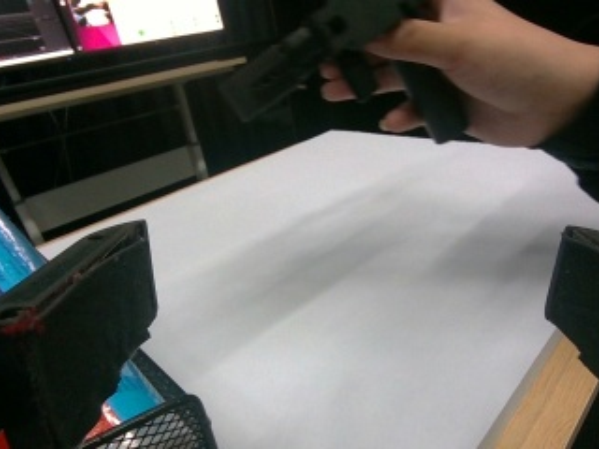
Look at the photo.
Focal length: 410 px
<question>Identify the one closer to the camera: the surface at (83, 66) or the surface at (309, 182). Answer in JSON.</question>
<answer>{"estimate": "surface at (309, 182)"}</answer>
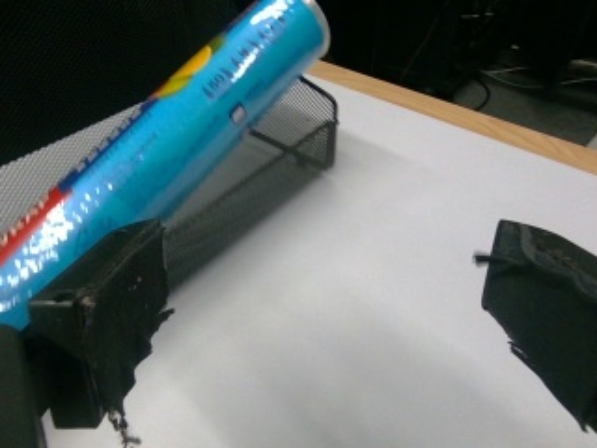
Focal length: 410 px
<question>Identify the one closer to the camera: the roll seen at (131, 159) or the surface at (547, 247). Answer in JSON.</question>
<answer>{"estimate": "surface at (547, 247)"}</answer>
